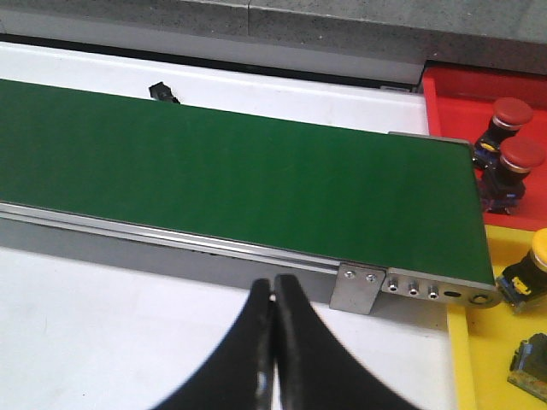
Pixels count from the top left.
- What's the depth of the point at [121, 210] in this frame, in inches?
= 12.9
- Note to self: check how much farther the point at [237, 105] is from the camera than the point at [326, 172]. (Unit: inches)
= 6.8
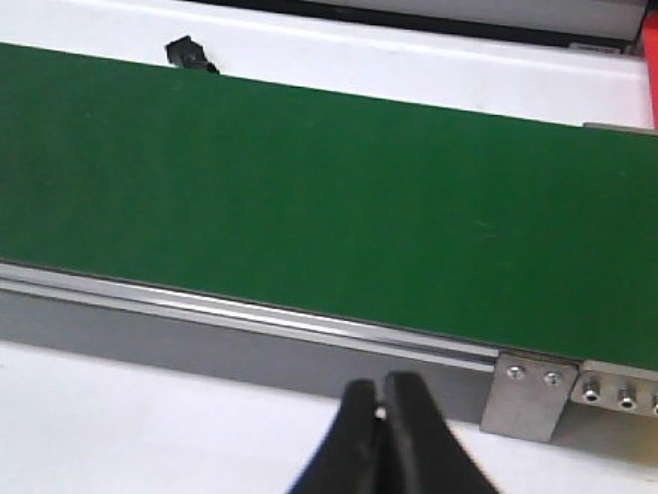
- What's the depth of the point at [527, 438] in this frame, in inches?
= 13.6
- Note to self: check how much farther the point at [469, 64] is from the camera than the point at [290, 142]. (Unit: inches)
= 6.1
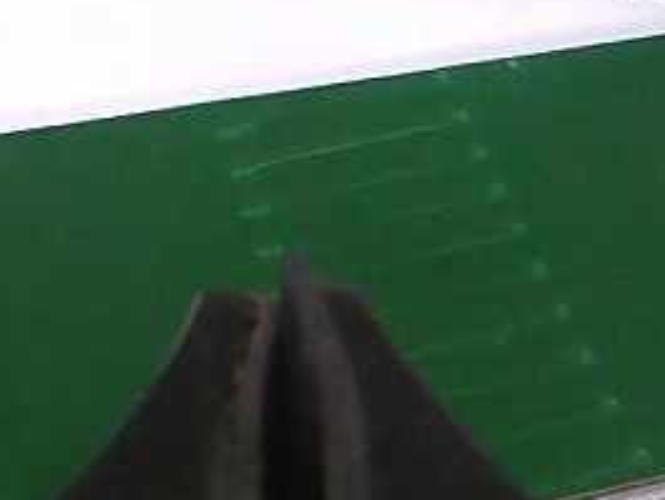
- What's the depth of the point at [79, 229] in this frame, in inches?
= 13.9
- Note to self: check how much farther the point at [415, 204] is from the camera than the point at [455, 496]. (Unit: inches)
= 11.2
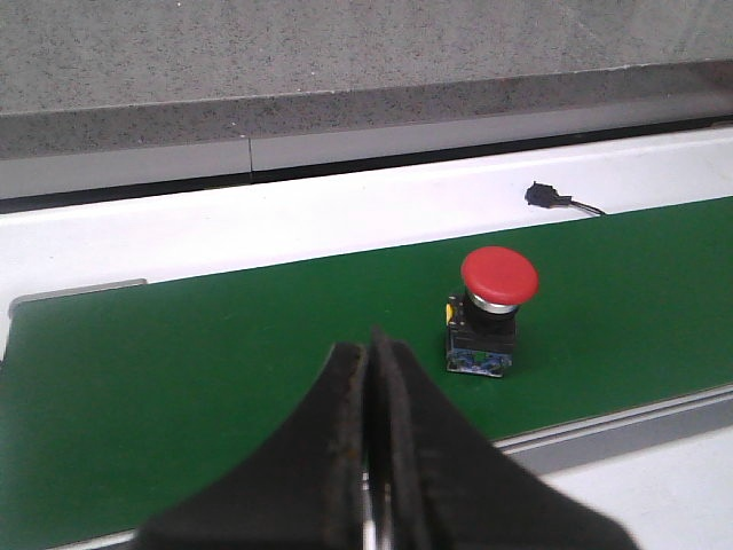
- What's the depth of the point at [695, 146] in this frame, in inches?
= 24.9
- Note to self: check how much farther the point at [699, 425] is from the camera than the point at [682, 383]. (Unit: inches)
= 2.1
